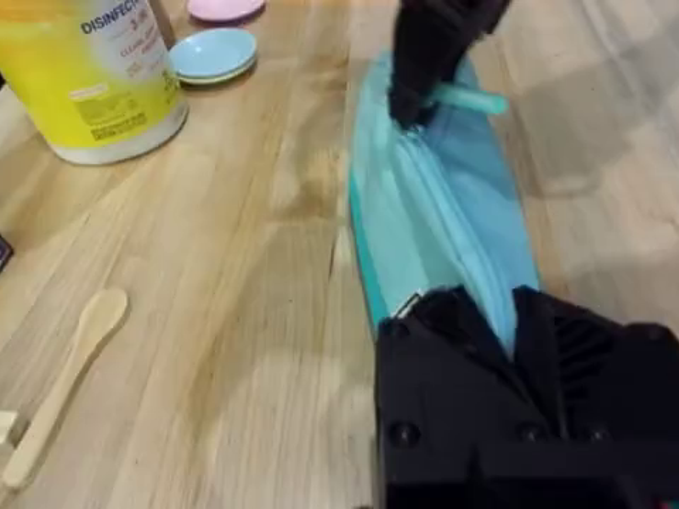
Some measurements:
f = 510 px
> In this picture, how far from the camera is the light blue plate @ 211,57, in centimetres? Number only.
46.4
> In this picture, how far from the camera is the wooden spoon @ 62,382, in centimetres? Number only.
27.8
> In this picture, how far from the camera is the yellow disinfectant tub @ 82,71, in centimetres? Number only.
34.1
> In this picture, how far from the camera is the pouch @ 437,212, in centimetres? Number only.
19.9
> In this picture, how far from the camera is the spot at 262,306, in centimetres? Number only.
29.9
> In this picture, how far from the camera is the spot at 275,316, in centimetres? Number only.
29.4
